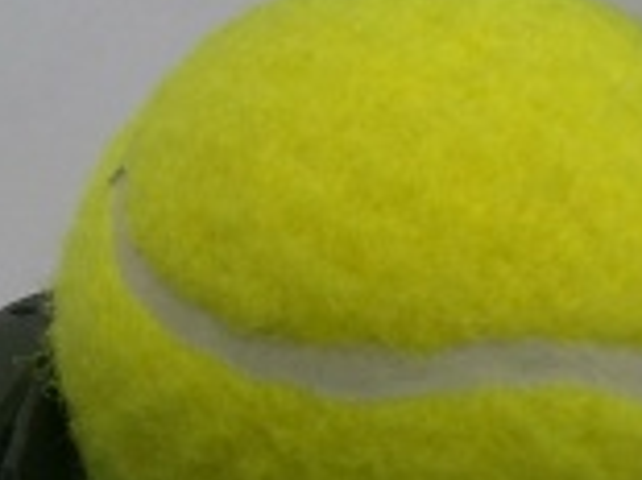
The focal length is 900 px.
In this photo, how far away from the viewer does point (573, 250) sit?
47 millimetres

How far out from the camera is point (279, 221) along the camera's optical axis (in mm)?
48

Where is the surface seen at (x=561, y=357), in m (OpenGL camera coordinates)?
(0.013, -0.006, -0.047)

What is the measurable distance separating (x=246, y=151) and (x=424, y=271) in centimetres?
1.2

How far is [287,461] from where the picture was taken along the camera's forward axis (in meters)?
0.050

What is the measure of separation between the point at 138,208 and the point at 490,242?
0.021m

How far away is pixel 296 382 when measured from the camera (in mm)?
49

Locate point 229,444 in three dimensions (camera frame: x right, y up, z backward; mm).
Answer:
(-5, -12, -51)

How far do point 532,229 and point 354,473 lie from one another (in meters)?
0.016

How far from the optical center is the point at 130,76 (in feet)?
0.861

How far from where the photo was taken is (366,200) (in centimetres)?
4.7

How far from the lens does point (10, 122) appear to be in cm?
24.2

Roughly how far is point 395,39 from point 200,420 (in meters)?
0.024

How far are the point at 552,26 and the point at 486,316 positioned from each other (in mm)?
18

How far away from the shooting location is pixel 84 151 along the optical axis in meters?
0.246

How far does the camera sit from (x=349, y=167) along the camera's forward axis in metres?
0.048

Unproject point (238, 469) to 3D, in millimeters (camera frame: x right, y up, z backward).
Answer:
(-5, -13, -51)
